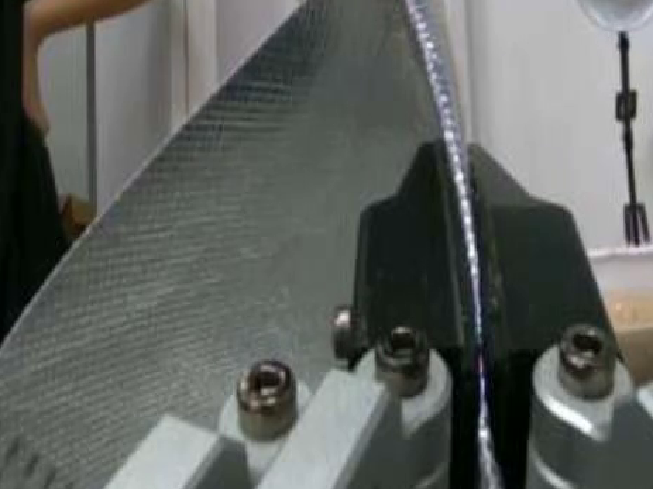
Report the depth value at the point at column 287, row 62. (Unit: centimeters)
about 15.8 centimetres
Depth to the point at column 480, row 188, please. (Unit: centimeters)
about 12.2 centimetres
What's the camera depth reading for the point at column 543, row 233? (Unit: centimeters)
about 11.4 centimetres
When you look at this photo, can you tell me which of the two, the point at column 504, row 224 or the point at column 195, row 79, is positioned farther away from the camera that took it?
the point at column 195, row 79
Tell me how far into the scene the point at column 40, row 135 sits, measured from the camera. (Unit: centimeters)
about 97.9 centimetres
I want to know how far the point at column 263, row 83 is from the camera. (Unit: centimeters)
about 16.0 centimetres
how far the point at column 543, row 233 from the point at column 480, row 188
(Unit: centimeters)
about 1.3 centimetres
